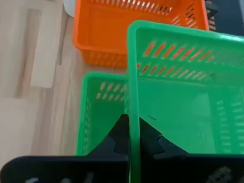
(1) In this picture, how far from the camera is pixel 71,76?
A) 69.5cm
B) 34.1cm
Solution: B
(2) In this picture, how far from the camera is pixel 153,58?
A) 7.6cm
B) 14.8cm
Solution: B
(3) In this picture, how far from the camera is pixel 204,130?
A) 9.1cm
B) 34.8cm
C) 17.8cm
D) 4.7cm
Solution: C
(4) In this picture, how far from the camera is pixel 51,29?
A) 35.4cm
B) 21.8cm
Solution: A
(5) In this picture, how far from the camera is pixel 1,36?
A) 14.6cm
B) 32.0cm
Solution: B
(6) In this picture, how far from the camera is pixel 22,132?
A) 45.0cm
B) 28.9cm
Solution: B
